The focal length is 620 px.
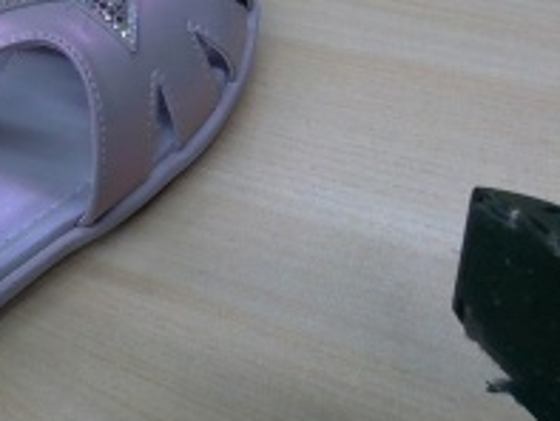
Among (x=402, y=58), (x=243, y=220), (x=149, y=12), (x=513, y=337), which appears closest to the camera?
(x=513, y=337)

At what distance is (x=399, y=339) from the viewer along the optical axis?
5.60 inches

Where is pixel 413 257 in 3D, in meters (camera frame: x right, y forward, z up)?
(0.029, 0.151, -0.011)

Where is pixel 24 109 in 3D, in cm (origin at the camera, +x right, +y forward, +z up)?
(-6.7, 15.2, 2.6)

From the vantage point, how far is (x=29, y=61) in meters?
0.15

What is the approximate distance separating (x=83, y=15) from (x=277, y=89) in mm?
64

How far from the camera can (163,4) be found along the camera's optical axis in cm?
13.7

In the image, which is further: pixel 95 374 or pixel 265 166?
pixel 265 166

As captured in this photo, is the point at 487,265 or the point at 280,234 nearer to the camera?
the point at 487,265

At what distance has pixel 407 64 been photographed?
0.18m

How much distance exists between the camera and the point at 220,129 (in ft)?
0.55

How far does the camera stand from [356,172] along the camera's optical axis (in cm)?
16.1

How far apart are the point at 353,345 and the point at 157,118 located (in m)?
0.07

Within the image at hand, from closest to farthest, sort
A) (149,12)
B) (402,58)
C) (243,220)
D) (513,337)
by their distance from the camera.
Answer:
1. (513,337)
2. (149,12)
3. (243,220)
4. (402,58)

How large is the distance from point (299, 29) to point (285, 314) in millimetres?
86

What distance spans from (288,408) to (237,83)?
0.08 m

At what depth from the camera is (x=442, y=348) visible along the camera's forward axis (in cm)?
14.2

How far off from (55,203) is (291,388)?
6.8 cm

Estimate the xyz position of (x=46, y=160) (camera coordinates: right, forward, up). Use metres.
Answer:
(-0.057, 0.146, 0.012)

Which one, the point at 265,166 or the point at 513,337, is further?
the point at 265,166

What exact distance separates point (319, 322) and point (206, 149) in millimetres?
54

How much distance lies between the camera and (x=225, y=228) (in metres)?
0.15

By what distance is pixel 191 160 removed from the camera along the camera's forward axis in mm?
153
